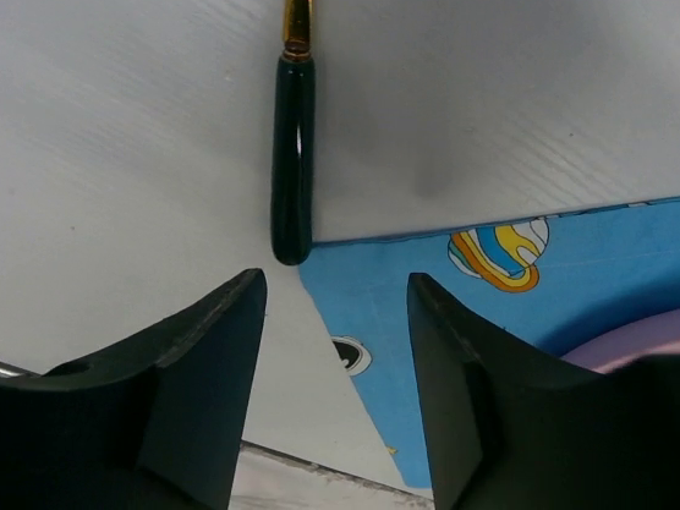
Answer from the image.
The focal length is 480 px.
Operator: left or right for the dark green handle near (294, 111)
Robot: Going by the photo, left.
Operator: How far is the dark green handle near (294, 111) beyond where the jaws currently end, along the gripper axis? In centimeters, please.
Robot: Close to 3.3cm.
